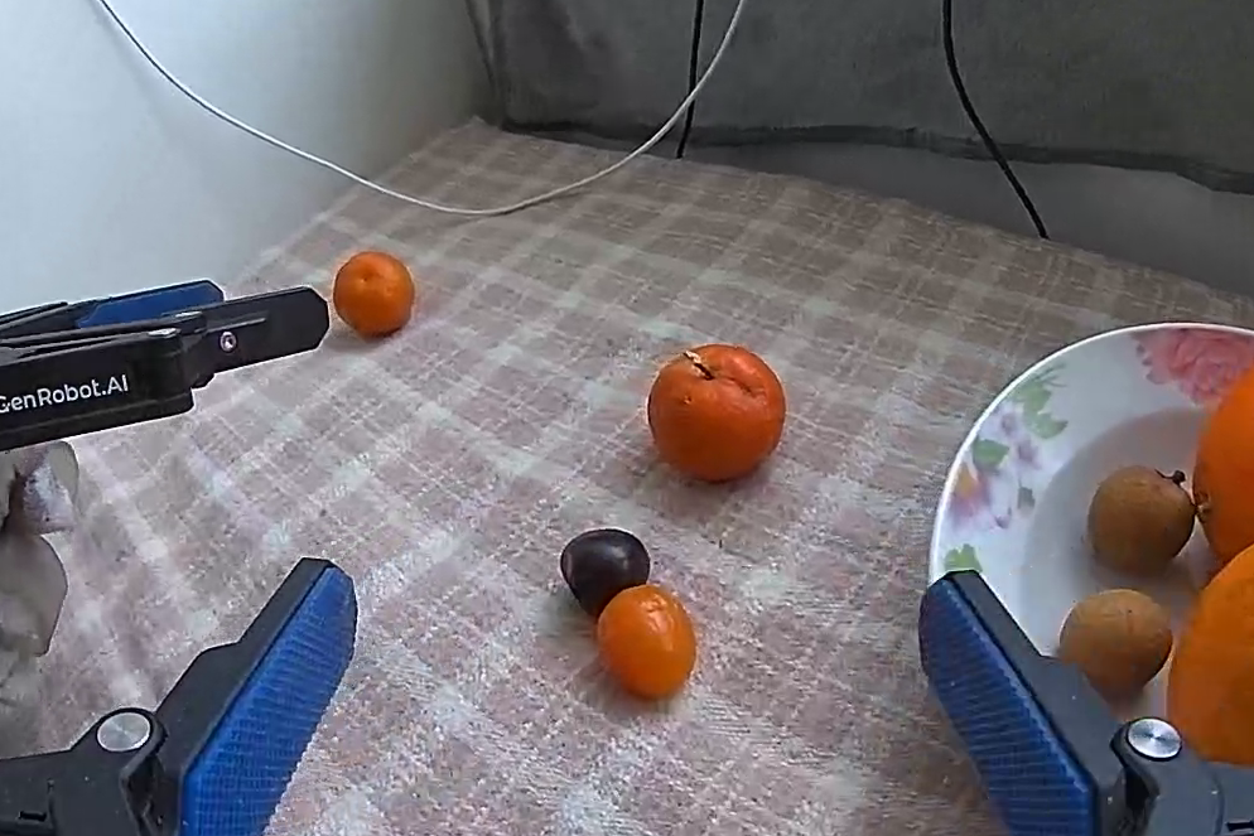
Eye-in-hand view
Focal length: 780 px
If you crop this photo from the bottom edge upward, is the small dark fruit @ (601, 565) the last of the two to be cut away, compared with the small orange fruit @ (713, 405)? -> no
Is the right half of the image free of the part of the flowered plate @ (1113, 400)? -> no
